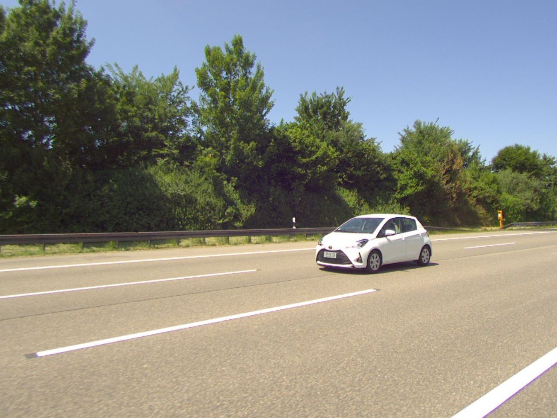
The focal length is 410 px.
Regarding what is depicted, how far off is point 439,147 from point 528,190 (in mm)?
15106

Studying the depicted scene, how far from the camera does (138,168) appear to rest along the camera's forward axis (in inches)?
993

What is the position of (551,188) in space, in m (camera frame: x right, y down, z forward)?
(46.25, -3.24, 70.83)

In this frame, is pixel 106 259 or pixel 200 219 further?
pixel 200 219

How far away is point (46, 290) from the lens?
25.1 ft

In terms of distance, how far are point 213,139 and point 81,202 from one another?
11.2 meters

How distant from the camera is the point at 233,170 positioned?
1138 inches

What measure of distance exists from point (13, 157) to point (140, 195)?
642 cm

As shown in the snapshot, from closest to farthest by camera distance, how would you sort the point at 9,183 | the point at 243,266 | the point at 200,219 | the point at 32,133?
the point at 243,266
the point at 9,183
the point at 32,133
the point at 200,219

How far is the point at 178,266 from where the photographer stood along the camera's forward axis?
11.3 metres

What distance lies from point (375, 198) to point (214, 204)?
59.8 ft

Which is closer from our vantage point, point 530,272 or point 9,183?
point 530,272

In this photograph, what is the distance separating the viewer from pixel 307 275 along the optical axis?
988cm

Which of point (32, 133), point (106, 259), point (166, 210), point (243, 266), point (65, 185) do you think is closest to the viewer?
point (243, 266)

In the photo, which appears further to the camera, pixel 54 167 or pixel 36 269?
pixel 54 167

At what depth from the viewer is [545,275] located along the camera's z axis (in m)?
10.2

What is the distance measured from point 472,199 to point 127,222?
1693 inches

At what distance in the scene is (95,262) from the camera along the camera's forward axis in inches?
474

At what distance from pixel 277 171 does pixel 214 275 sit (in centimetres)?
2418

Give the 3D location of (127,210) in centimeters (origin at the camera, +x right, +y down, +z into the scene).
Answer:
(-838, 6, 2258)

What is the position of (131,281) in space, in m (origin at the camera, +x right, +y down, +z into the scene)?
(-3.16, 1.51, 8.79)

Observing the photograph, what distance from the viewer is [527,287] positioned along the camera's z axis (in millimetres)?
8402

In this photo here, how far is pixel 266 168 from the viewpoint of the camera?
32483 mm
